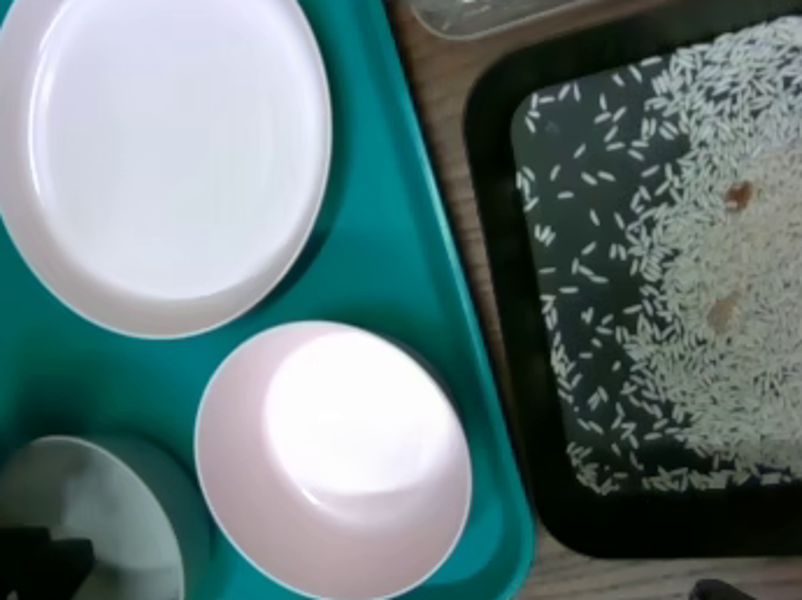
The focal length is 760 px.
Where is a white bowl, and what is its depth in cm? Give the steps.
Position in the image: (333, 454)
Edges: (228, 356), (437, 565)
Apparent size = √((437 − 228)² + (565 − 356)²) = 296 px
Physical size ≈ 12.7 cm
Distance = focal length × physical size ÷ apparent size = 760 × 12.7 ÷ 296 = 32.6 cm
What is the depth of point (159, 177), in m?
0.360
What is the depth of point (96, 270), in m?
0.382
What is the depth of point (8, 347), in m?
0.425
